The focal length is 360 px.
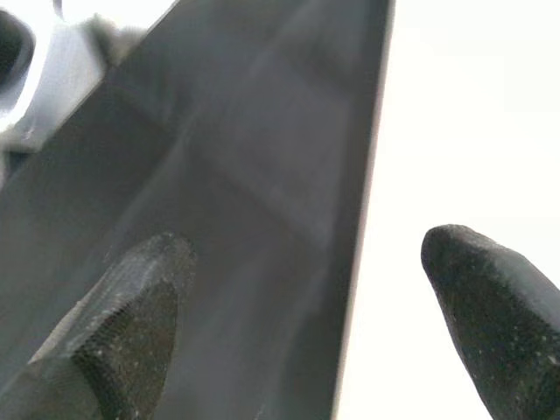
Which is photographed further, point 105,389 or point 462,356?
point 462,356

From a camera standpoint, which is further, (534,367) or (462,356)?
(462,356)

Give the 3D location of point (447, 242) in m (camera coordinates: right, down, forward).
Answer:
(0.042, 0.009, 0.089)

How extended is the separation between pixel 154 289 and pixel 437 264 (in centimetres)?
7.0

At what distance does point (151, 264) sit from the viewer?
2.91 inches

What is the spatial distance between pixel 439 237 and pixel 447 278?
0.01m

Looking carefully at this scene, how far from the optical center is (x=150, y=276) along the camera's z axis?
71 mm

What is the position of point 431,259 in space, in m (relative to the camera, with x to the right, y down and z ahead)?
(0.041, 0.014, 0.096)

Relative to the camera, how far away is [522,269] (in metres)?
0.07

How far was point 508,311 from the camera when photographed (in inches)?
2.56

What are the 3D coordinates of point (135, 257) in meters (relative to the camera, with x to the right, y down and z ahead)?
(-0.032, 0.011, 0.079)

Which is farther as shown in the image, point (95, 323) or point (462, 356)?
point (462, 356)

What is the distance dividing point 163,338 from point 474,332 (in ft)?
0.22

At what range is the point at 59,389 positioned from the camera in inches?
2.05

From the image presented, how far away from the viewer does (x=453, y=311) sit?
8.5 cm

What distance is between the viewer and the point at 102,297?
0.211ft

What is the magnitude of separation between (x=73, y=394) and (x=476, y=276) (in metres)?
0.08

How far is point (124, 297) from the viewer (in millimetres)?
65

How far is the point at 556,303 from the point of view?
2.43 inches

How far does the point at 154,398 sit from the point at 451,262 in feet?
0.24

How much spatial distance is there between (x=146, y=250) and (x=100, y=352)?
2.6cm
